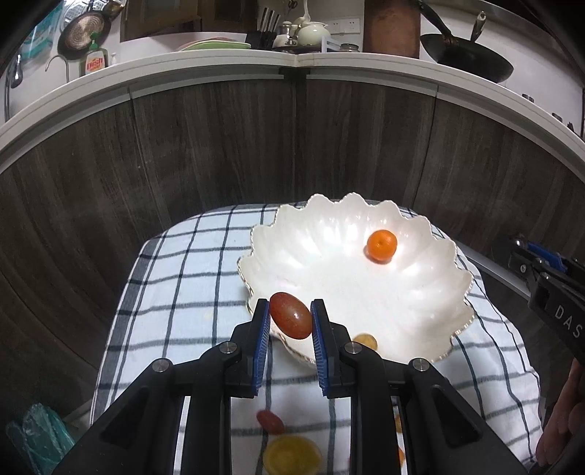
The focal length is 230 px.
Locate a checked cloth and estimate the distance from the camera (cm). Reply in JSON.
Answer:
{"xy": [176, 292], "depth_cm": 28.0}

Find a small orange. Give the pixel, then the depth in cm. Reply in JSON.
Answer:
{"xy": [382, 244], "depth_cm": 30.0}

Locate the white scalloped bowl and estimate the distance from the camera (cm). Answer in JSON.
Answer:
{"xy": [351, 292], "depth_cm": 28.1}

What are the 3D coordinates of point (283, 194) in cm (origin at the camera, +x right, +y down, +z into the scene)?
(-1.9, -17.6, 71.6)

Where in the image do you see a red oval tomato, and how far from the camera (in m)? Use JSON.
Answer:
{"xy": [291, 315], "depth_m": 0.106}

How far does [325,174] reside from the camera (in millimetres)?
625

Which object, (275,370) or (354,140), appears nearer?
(275,370)

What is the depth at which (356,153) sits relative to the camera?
0.521 metres

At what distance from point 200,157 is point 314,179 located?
1.162ft

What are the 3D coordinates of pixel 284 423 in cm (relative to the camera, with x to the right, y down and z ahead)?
(-0.5, 16.4, 16.5)

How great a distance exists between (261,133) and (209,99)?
180 millimetres

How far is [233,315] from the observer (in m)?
0.260

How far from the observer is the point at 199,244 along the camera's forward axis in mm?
356

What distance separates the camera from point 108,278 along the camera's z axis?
36.7 centimetres

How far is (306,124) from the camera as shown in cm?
57.4

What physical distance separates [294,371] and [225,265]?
0.601 feet

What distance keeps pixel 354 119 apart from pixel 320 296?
442 mm

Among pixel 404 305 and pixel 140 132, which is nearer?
pixel 404 305

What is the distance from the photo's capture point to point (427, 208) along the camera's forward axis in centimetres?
46.1

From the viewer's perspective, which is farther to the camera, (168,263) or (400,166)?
(400,166)

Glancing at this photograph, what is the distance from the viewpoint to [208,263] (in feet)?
1.064
